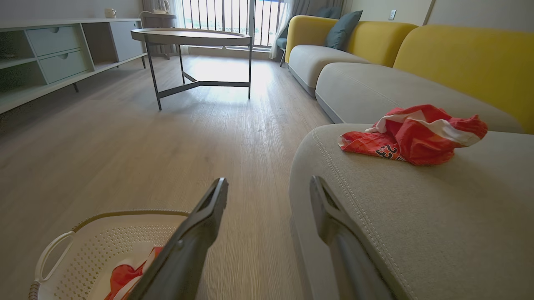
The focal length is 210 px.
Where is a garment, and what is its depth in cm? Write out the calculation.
Position in the image: (416, 136)
Edge pixels: (407, 161), (418, 105)
Span in the image = sqrt((418 - 407)^2 + (161 - 105)^2) = 57 px
True span: about 10.6 cm
Distance = focal length * true span / span in the image = 210 * 10.6 / 57 = 39.1 cm
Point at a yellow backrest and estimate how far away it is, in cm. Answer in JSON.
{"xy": [475, 59], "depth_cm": 102.6}
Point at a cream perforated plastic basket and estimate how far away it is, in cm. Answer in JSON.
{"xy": [106, 236], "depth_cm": 47.6}
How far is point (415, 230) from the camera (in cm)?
25.3
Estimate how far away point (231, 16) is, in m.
3.490
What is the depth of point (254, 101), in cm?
169.0
